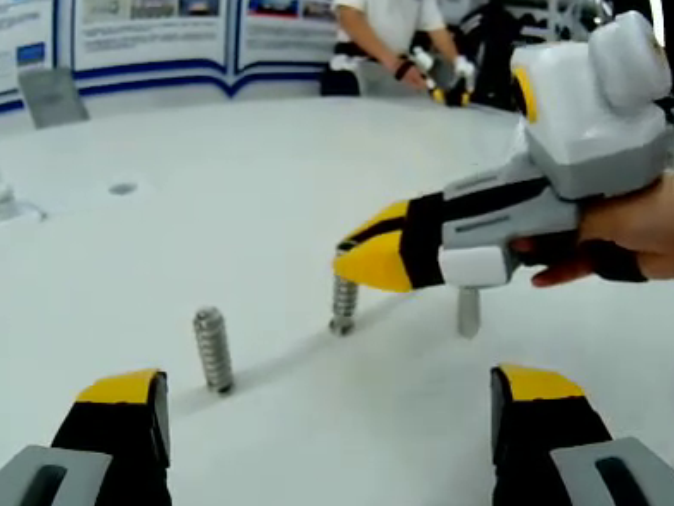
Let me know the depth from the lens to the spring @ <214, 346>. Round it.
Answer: The depth is 17 cm.
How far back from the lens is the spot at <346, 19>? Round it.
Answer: Close to 121 cm.
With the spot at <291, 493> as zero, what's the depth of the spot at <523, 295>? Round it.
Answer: by 15 cm
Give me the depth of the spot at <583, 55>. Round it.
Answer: Maybe 11 cm.
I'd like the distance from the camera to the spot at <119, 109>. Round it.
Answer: The spot at <119, 109> sits about 172 cm away.
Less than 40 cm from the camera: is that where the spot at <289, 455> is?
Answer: Yes
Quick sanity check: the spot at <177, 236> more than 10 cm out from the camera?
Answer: Yes
